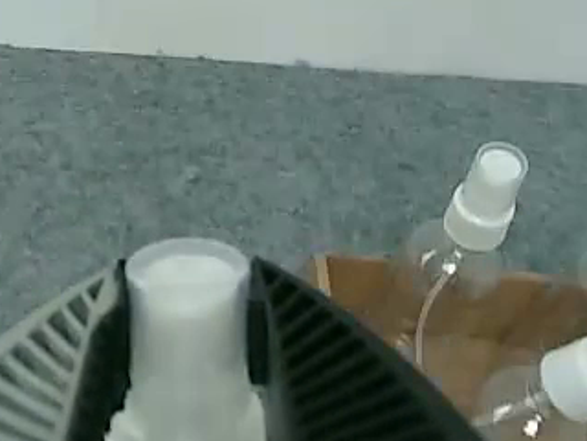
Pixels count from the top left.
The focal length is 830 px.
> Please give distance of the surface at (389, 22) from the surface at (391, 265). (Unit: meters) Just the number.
0.275
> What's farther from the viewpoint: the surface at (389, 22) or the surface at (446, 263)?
surface at (389, 22)
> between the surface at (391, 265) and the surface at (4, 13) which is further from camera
surface at (4, 13)
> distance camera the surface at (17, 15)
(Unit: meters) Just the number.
0.517
